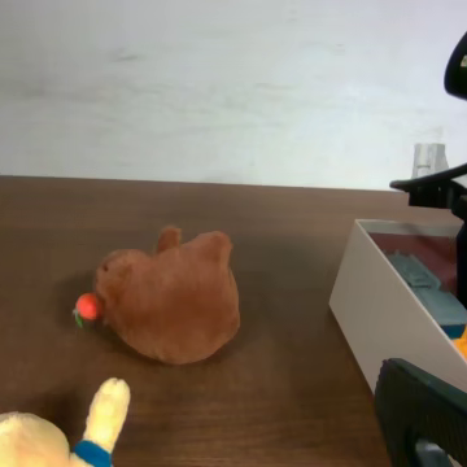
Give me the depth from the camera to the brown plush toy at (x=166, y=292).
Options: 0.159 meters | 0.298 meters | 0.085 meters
0.298 meters
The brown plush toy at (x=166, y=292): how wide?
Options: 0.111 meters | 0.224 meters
0.111 meters
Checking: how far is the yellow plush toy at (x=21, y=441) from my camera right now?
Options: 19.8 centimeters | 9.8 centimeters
19.8 centimeters
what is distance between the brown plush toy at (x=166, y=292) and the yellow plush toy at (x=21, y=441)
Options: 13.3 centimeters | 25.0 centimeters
13.3 centimeters
